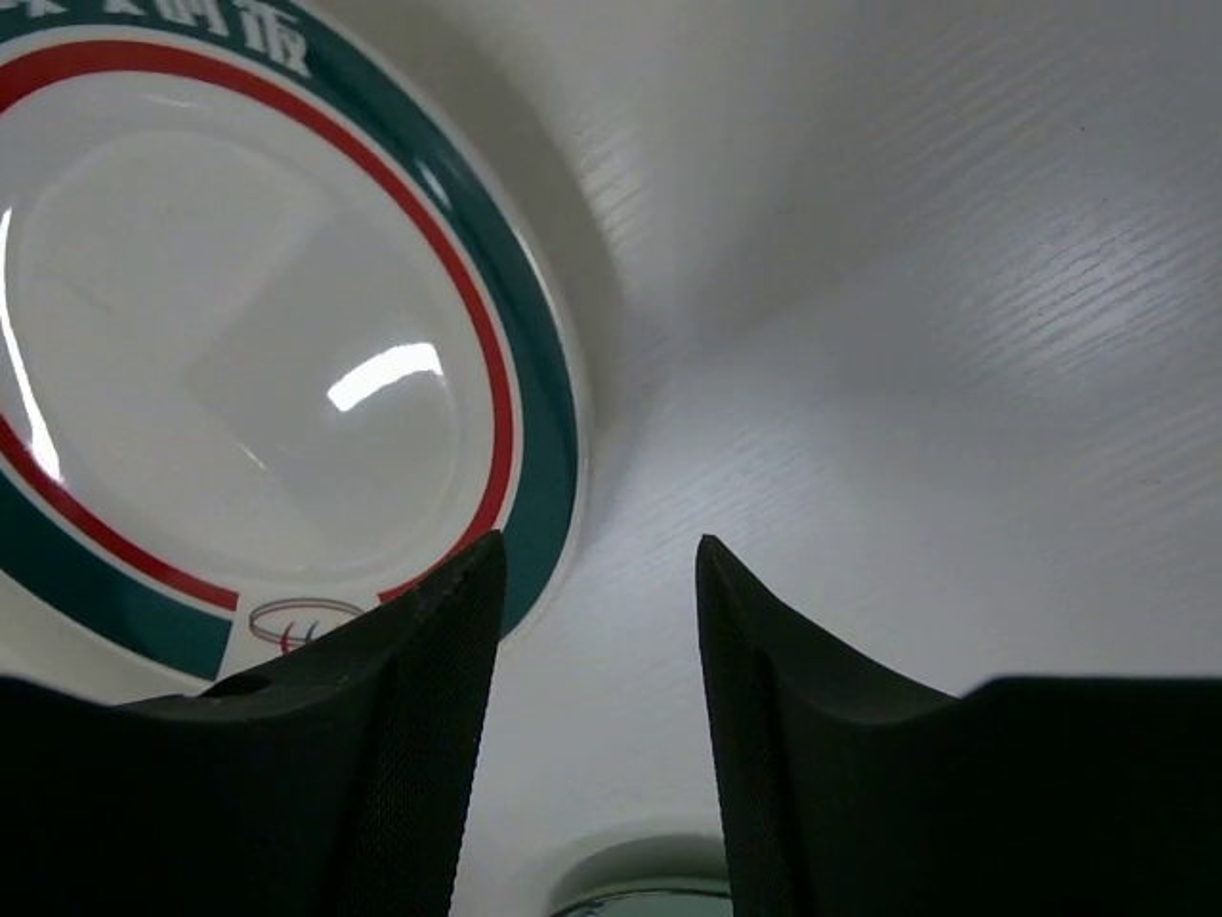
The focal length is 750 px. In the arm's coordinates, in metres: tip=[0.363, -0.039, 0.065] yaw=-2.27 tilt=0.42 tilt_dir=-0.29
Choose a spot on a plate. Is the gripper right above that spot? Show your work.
Plate: pixel (291, 367)
Going straight down, the gripper lands at: (638, 445)
Offset right in the picture ~ -0.089 m
Offset up in the picture ~ 0.017 m
Picture right, in the arm's axes = (cos(yaw), sin(yaw)) = (cos(-2.27), sin(-2.27)) = (-0.644, -0.765)
Picture up, in the arm's axes = (-sin(yaw), cos(yaw)) = (0.765, -0.644)
Move = offset right * picture right + offset up * picture up = -0.089 * (-0.644, -0.765) + 0.017 * (0.765, -0.644) = (0.070, 0.057) m
New position = tip + move = (0.363, -0.039) + (0.070, 0.057) = (0.433, 0.018) m
Distance to move = sqrt(0.070**2 + 0.057**2) = 0.090 m
Lined up (within 0.02 m)? 0.090 >= 0.02, so no
